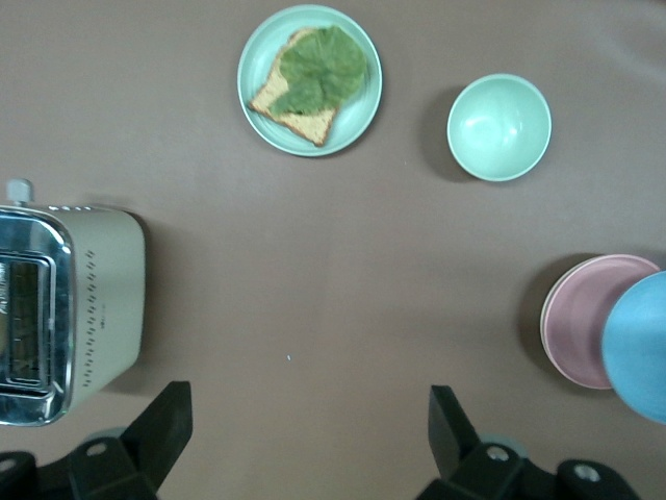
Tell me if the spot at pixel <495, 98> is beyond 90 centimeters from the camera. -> no
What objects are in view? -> Toaster, plate, bread, green leaf, bowls or dishes, gripper
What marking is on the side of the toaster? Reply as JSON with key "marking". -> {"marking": "a row of small dark slots"}
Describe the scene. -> A robot's black gripper fingers reach over a plain grey-brown surface. A pale toaster with a shiny metal top is on the left, and a mint green plate at the top holds a slice of bread with a green leaf on it. On the right are a mint green bowl and some overlapping pink and blue dishes.
